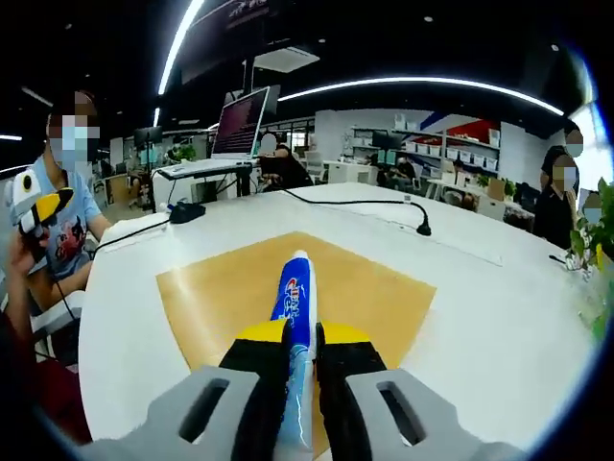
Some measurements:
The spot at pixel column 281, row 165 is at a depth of 2154 mm.
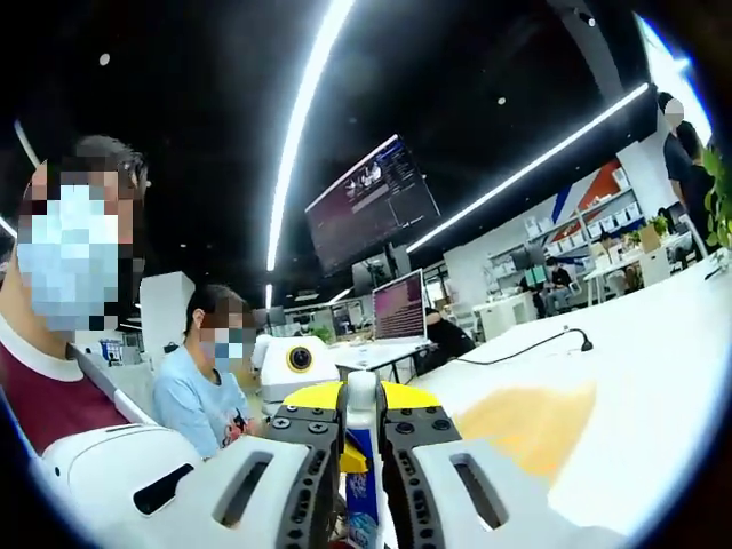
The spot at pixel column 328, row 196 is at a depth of 1043 mm.
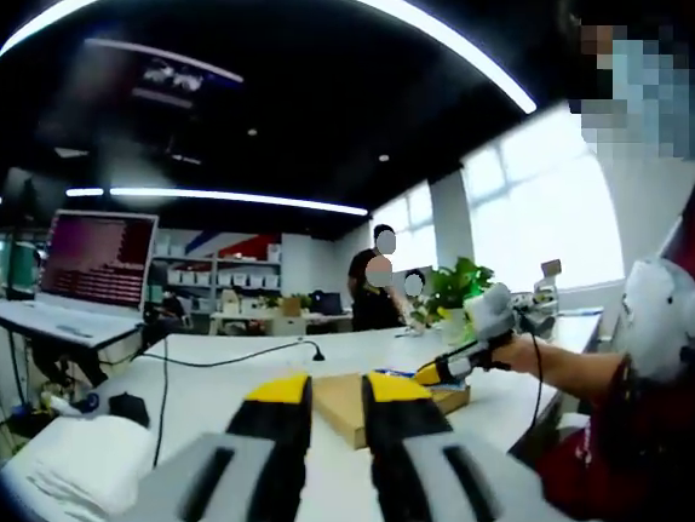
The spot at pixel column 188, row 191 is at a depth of 3287 mm.
